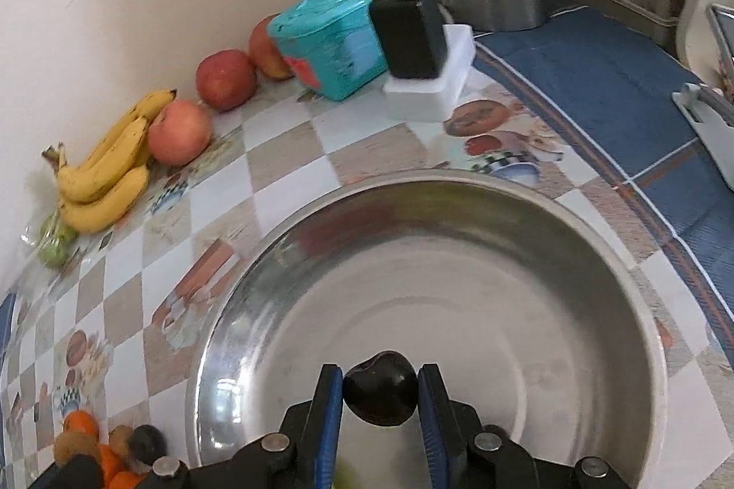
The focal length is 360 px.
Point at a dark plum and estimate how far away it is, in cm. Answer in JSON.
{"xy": [380, 396], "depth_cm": 11.6}
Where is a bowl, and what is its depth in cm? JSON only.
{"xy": [611, 262], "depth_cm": 13.5}
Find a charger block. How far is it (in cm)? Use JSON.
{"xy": [412, 34], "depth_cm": 19.4}
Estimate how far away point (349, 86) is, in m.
0.282
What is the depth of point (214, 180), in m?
0.297
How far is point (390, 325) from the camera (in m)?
0.192
